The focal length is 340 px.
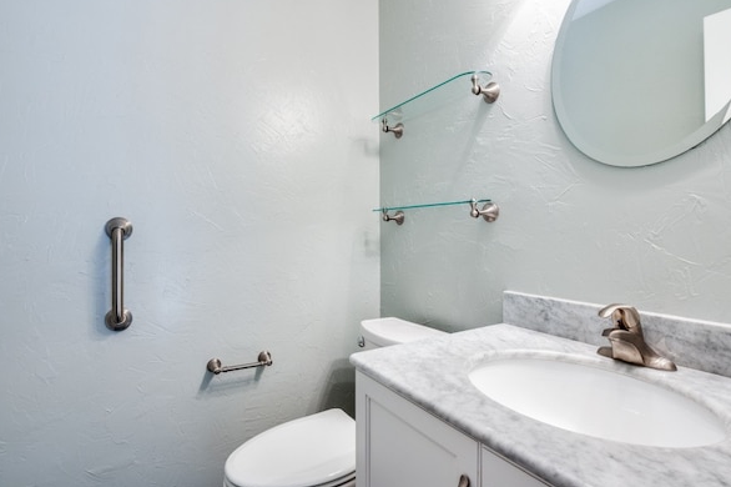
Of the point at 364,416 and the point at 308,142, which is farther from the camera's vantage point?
the point at 308,142

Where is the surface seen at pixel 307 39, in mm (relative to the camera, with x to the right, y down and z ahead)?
(-229, -803, 1361)

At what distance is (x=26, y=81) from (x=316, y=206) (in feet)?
2.99

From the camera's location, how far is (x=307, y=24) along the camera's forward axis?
1.36 meters

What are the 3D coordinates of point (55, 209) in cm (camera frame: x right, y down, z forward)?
(-90, -10, 99)

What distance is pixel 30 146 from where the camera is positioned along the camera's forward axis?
964 millimetres

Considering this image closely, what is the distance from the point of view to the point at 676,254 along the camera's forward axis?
2.19 ft

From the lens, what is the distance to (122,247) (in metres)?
1.03

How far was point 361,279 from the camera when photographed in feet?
4.93

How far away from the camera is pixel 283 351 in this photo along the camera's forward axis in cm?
132

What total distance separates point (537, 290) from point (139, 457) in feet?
4.32

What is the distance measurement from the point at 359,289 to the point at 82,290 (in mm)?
951

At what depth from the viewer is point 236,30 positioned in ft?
4.05

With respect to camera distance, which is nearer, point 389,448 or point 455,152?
point 389,448

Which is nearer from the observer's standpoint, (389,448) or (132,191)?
(389,448)

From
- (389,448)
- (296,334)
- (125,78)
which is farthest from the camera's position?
(296,334)

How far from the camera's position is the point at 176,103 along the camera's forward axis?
3.76ft

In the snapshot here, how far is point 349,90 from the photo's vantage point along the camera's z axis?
147 centimetres

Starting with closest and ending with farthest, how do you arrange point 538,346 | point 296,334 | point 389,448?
point 389,448 < point 538,346 < point 296,334

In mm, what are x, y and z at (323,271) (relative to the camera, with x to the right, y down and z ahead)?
(-173, 117, 1407)

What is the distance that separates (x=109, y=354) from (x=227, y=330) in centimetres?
34

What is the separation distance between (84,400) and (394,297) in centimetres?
109

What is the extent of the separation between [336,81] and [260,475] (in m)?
1.39
